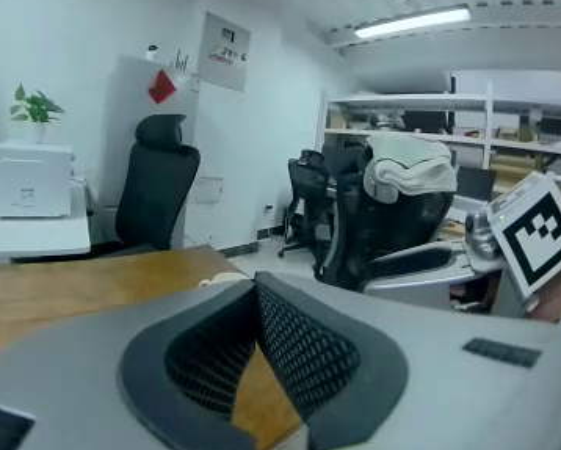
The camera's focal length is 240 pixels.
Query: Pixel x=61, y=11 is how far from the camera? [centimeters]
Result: Roughly 75.1 centimeters.
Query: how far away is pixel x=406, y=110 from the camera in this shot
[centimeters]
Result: Roughly 277.1 centimeters.
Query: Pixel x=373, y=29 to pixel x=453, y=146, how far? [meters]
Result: Roughly 1.485 meters.
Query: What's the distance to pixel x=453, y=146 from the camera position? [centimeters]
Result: Roughly 217.0 centimeters.
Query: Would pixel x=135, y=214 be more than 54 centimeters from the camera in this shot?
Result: Yep.
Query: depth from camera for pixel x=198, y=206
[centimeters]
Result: Roughly 188.3 centimeters.
